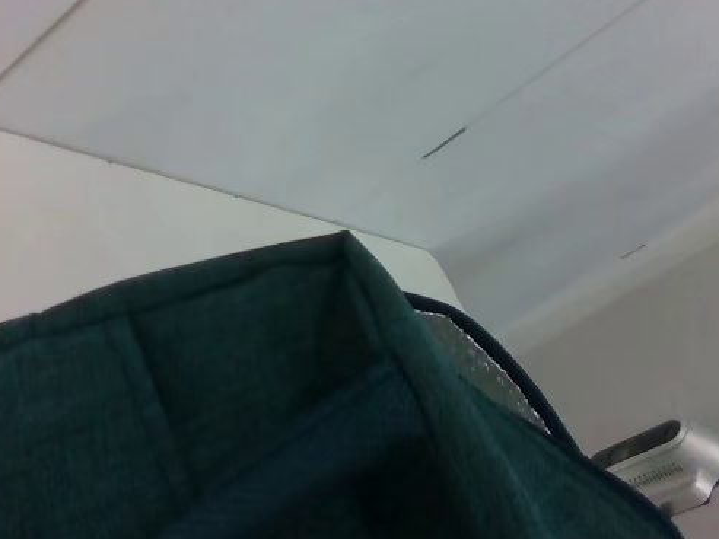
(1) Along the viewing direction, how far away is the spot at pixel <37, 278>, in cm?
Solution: 42.5
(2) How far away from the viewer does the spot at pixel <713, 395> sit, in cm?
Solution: 154.6
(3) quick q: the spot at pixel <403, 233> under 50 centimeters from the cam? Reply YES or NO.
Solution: NO
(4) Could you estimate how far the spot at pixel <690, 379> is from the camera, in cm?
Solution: 156.0
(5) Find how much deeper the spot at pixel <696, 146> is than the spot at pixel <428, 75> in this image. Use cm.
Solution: 40.1
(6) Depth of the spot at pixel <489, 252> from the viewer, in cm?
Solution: 105.4
